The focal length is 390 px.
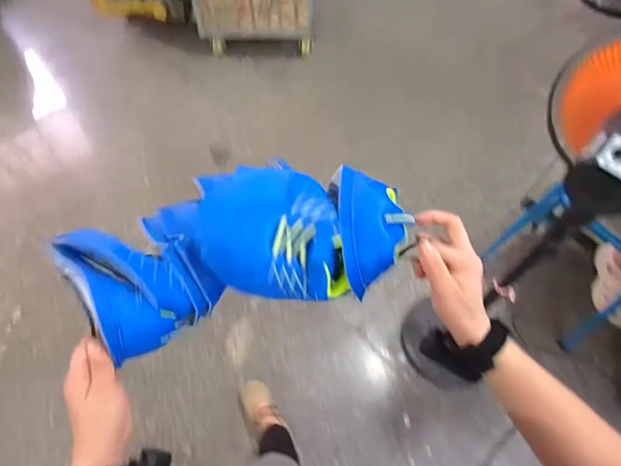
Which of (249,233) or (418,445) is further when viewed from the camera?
(418,445)

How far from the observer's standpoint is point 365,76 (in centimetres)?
235.3

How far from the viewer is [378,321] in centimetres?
141.8

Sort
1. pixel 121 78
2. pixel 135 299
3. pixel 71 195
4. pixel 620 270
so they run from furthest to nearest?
pixel 121 78
pixel 71 195
pixel 620 270
pixel 135 299

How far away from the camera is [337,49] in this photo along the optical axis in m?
2.388

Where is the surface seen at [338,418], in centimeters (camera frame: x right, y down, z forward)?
(9.1, 61.0, 129.1)

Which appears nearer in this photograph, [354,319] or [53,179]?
[354,319]

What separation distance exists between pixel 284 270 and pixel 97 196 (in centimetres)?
162.1

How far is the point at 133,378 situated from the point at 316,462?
0.667 meters

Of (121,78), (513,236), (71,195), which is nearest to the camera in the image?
(513,236)

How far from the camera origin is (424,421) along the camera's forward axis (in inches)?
50.21

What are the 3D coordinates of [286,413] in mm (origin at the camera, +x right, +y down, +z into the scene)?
(-79, 599, 1303)

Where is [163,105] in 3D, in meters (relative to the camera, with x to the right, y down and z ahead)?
(-0.761, -0.663, 2.045)

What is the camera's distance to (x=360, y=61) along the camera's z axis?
237.8cm

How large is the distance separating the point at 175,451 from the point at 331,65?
6.883 feet

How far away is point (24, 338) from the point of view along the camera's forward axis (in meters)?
1.443

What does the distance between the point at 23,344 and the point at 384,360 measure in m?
1.315

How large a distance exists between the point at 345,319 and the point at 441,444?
48.9cm

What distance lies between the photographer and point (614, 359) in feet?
4.447

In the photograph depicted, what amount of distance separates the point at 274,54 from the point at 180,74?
55.7 centimetres

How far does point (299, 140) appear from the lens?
197.6cm

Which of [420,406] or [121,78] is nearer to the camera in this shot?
[420,406]

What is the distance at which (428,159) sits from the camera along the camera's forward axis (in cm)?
189.1
